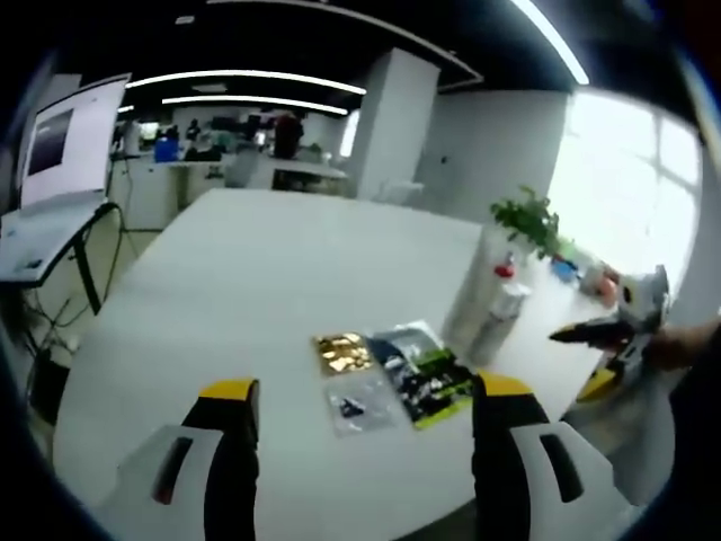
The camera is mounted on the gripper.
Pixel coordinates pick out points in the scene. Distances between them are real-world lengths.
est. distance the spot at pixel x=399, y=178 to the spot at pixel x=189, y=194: 2.64 m
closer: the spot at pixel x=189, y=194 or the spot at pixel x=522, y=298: the spot at pixel x=522, y=298
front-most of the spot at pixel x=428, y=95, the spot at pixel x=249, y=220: the spot at pixel x=249, y=220
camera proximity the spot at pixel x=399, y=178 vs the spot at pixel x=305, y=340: the spot at pixel x=305, y=340
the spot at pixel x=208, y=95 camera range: 3.11 m
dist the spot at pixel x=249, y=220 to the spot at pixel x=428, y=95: 3.14 m
